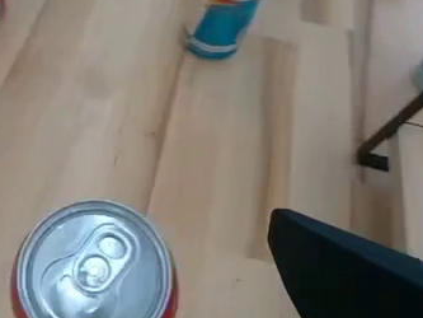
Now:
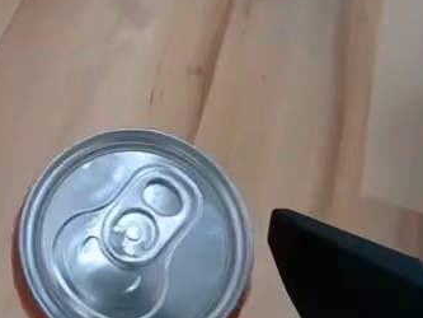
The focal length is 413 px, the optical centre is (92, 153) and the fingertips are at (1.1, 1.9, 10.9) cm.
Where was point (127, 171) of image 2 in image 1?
[89, 229]
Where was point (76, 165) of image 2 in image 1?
[54, 226]
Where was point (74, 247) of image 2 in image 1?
[54, 283]
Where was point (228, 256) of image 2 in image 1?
[158, 283]
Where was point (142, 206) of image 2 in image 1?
[99, 253]
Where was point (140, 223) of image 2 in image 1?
[99, 264]
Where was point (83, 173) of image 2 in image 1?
[59, 231]
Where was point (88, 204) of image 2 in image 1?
[62, 253]
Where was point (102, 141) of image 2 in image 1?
[71, 208]
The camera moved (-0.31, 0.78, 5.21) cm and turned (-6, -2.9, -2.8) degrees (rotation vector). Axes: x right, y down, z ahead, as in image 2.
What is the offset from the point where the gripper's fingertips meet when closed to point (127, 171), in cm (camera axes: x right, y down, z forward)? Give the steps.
Match in image 1: (89, 229)
Lens distortion: small
Without the rotation = (89, 229) rotated by (6, 2.9, 2.8) degrees = (107, 185)
Disparity in x = 107 − 127 = -20 px
Pixels from centre = 107 − 92 = 15 px
Depth = (focal length × move right − pixels from centre × move ahead) ÷ disparity = (413 × (-0.31) − 15 × 5.21) ÷ (-20) = (-128.03 − 78.15) ÷ (-20) = -206.18 ÷ (-20) = 10.3 cm
Right of the camera = (x − centre x) × depth ÷ focal length = (127 − 92) × 10.3 ÷ 413 = 0.9 cm
Down from the camera = (y − centre y) × depth ÷ focal length = (171 − 153) × 10.3 ÷ 413 = 0.4 cm
Offset = (right, down, depth) − fingertips = (0.9, 0.4, 10.3) − (1.1, 1.9, 10.9) = (-0.2, -1.5, -0.6) cm
Between the fingers? maybe
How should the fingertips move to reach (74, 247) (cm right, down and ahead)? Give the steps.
Match in image 1: (54, 283)
Lens distortion: small
Without the rotation = (54, 283) rotated by (6, 2.9, 2.8) degrees = (71, 235)
Disparity in y = 235 − 247 = -12 px
Pixels from centre = 235 − 153 = 82 px
Depth = (focal length × move down − pixels from centre × move ahead) ÷ disparity = (413 × 0.78 − 82 × 5.21) ÷ (-12) = (322.14 − 427.22) ÷ (-12) = -105.08 ÷ (-12) = 8.8 cm
Right of the camera = (x − centre x) × depth ÷ focal length = (74 − 92) × 8.8 ÷ 413 = -0.4 cm
Down from the camera = (y − centre y) × depth ÷ focal length = (247 − 153) × 8.8 ÷ 413 = 2.0 cm
Offset = (right, down, depth) − fingertips = (-0.4, 2.0, 8.8) − (1.1, 1.9, 10.9) = (-1.5, 0.1, -2.1) cm
Between the fingers? yes
